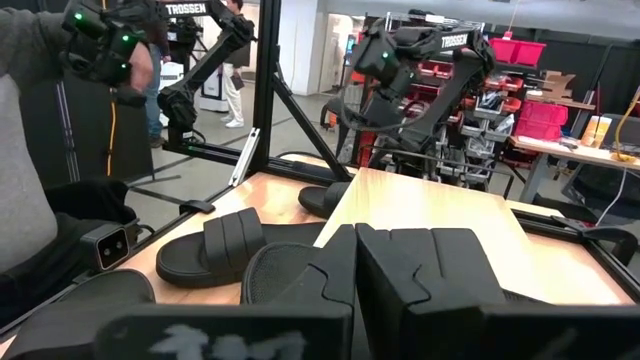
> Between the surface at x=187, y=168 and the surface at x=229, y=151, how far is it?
Approx. 195.6 cm.
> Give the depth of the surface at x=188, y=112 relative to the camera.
Approx. 82.0 cm.
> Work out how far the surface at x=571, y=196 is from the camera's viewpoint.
Approx. 236.3 cm.
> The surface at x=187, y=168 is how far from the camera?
Approx. 259.4 cm.
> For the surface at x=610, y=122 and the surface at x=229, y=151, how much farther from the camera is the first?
Approx. 114.6 cm.
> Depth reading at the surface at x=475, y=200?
Approx. 40.2 cm.
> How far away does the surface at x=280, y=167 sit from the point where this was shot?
Approx. 78.5 cm.
